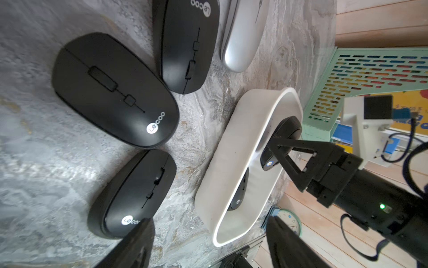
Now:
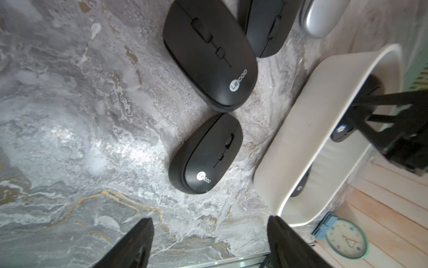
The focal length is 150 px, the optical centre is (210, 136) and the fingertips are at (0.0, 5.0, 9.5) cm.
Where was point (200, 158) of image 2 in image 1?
[124, 202]
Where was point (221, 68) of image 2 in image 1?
[133, 115]
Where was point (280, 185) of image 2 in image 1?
[214, 210]
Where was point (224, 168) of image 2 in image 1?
[158, 201]
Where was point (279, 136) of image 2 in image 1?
[213, 160]
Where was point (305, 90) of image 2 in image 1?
[232, 118]
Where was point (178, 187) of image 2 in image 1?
[102, 235]
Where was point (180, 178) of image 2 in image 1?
[100, 228]
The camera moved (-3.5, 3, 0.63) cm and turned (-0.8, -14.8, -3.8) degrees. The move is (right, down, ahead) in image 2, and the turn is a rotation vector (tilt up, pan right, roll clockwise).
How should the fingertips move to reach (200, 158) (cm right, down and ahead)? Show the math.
In image 1: (124, 202)
Lens distortion: small
With the camera's turn undone = (124, 202) rotated by (0.8, 14.8, 3.8) degrees = (167, 189)
Disparity in x = 167 - 200 = -33 px
Pixels from centre = 167 - 210 = -43 px
Depth = (focal length · move right - pixels from centre · move ahead) / disparity = (150 · (-3.5) - (-43) · 0.63) / (-33) = (-525 - (-27.09)) / (-33) = -497.91 / (-33) = 15.1 cm
Right of the camera ≈ -0.9 cm
Down from the camera ≈ 2.0 cm
Offset = (right, down, depth) - fingertips = (-0.9, 2.0, 15.1) - (0.0, 5.0, 9.5) = (-0.9, -3.0, 5.6) cm
Between the fingers? no
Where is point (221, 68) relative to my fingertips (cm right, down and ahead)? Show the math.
In image 1: (133, 115)
Lens distortion: small
With the camera's turn undone = (133, 115) rotated by (0.8, 14.8, 3.8) degrees = (178, 111)
Disparity in x = 178 - 221 = -43 px
Pixels from centre = 178 - 210 = -32 px
Depth = (focal length · move right - pixels from centre · move ahead) / disparity = (150 · (-3.5) - (-32) · 0.63) / (-43) = (-525 - (-20.16)) / (-43) = -504.84 / (-43) = 11.7 cm
Right of the camera ≈ 0.9 cm
Down from the camera ≈ -5.0 cm
Offset = (right, down, depth) - fingertips = (0.9, -5.0, 11.7) - (0.0, 5.0, 9.5) = (0.9, -10.0, 2.2) cm
Between the fingers? no
